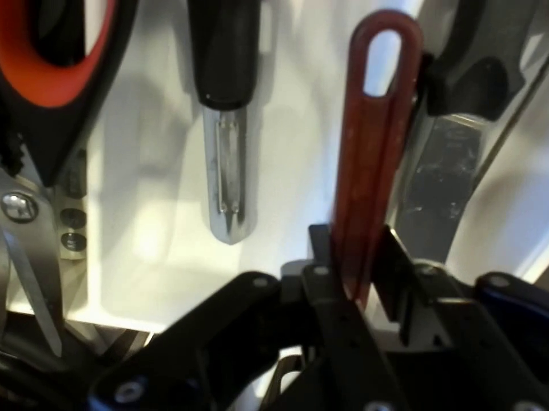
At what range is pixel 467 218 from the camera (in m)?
0.207

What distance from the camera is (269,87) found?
180 mm

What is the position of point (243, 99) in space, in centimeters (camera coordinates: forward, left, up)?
(16.5, 1.2, 4.2)

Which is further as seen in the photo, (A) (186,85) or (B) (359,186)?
(A) (186,85)

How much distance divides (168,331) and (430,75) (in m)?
0.125

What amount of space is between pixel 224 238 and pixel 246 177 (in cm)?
3.9

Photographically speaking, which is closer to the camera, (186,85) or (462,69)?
(462,69)

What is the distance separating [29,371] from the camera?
20.3cm

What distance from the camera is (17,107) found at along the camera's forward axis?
12.4 centimetres

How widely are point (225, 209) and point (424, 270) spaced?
4.33 inches

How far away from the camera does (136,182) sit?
0.671 ft

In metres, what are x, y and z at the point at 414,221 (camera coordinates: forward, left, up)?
(0.183, -0.061, -0.007)

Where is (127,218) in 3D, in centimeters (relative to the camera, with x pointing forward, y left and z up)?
(20.5, 7.2, -0.6)

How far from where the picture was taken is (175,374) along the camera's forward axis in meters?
0.086

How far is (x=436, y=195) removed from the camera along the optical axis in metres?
0.174

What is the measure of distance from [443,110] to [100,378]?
5.44 inches

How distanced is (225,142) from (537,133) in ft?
0.423

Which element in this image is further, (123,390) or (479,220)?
(479,220)

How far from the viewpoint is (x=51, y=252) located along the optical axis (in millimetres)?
163

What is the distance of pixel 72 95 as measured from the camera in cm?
12.4

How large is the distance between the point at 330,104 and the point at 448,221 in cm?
7.2

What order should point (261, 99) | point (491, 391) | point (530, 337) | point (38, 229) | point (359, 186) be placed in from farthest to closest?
point (261, 99)
point (38, 229)
point (359, 186)
point (530, 337)
point (491, 391)

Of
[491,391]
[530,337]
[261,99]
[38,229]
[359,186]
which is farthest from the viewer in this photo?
[261,99]
